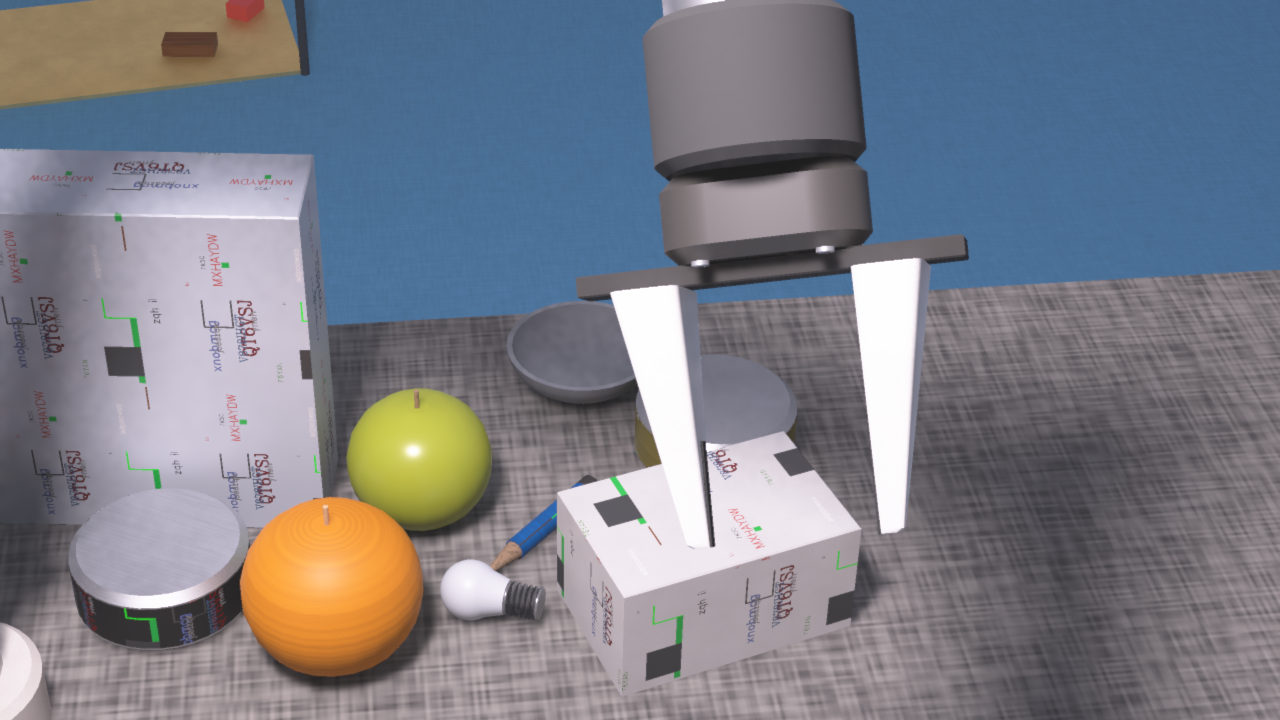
the depth at the can at pixel (159, 568) in inches? Just the number.
38.8
Tell me the distance between the camera and the bulb at pixel (488, 593). Report lengths in inches. Just the number.
39.2
quick q: the box at pixel (706, 594) farther from cam than the bowl at pixel (572, 352)? Reply YES or NO.
NO
The bowl at pixel (572, 352) is how far from the bulb at pixel (488, 593) in inches? Just the number.
8.7
Depth estimate for the spot at pixel (808, 621), please. Report lengths in inches. Just the number.
39.3
